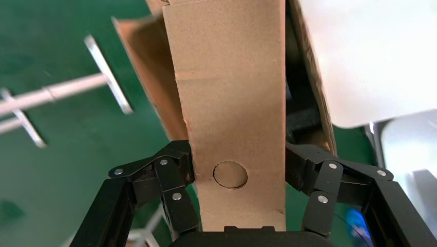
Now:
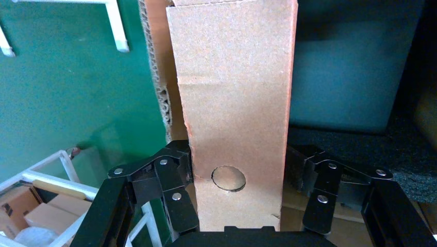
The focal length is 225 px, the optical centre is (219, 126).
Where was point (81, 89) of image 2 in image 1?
[103, 154]
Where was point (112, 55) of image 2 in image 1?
[120, 119]
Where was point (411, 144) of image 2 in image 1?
[302, 101]
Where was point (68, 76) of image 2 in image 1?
[90, 147]
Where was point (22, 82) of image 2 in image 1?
[55, 165]
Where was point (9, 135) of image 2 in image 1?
[50, 216]
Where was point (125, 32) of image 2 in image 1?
[126, 98]
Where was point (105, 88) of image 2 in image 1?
[122, 147]
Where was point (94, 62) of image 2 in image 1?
[108, 129]
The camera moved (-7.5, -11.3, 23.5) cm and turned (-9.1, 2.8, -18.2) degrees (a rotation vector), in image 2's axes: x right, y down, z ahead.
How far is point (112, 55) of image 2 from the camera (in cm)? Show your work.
Match in image 1: (120, 119)
Lens distortion: small
With the camera's turn undone = (120, 119) rotated by (9.1, -2.8, 18.2) degrees = (117, 48)
Shift in y = 48 − 55 = -7 px, too small to triangulate
Depth by eye ≈ 119.2 cm
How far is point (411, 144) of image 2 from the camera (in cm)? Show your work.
Match in image 1: (302, 101)
Lens distortion: small
With the camera's turn undone = (302, 101) rotated by (9.1, -2.8, 18.2) degrees = (301, 91)
Shift in x = 301 − 411 = -110 px
Pixels from centre = 301 − 219 = 82 px
Depth = (focal length × move right − pixels from centre × move ahead) / shift = (225 × (-7.5) − 82 × 23.5) / (-110) = (-1687.5 − 1927) / (-110) = -3614.5 / (-110) = 32.9 cm
